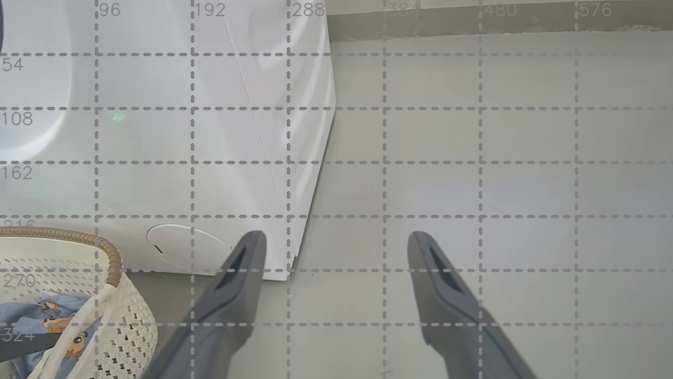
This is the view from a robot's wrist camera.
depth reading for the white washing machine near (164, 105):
25.8 centimetres
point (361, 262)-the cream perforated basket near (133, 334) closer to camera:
the cream perforated basket near (133, 334)
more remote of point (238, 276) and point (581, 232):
point (581, 232)
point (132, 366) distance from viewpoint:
36.5 centimetres
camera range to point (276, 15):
35.9 centimetres
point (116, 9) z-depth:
20.9 centimetres
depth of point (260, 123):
33.3 centimetres
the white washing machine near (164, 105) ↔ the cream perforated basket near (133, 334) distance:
24.8 centimetres
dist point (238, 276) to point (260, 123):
26.5 centimetres
